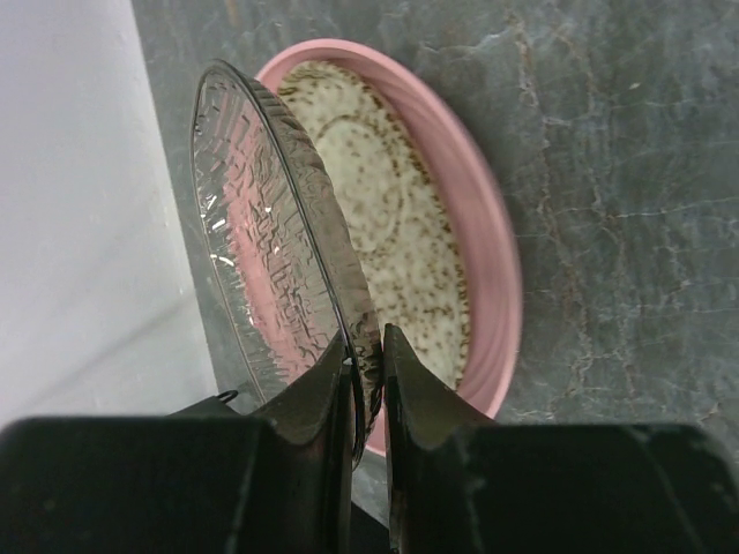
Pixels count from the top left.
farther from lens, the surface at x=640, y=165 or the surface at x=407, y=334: The surface at x=407, y=334.
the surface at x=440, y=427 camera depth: 7.1cm.
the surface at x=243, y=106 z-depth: 16.2cm.
